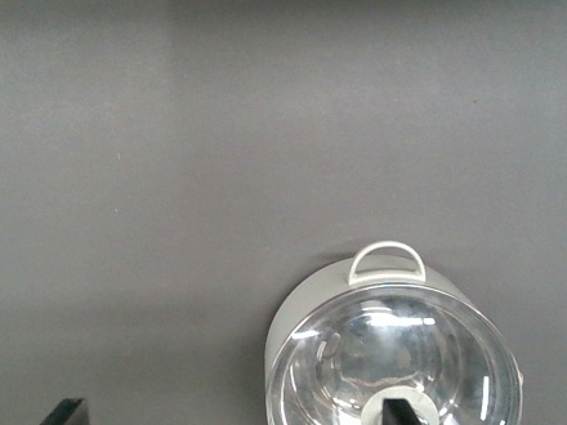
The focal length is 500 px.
the surface at (120, 25) z distance from camera (meters):
0.552
the surface at (451, 379) z distance from camera (meters):
0.555
the surface at (531, 159) z distance from camera (meters):
0.575
the surface at (545, 240) z distance from camera (meters):
0.585
the surface at (419, 326) z distance from camera (meters):
0.555
the surface at (50, 134) z distance from camera (meters):
0.562
the surface at (293, 235) camera range (meters):
0.579
d(the surface at (419, 326), the surface at (293, 235)) (meters):
0.174
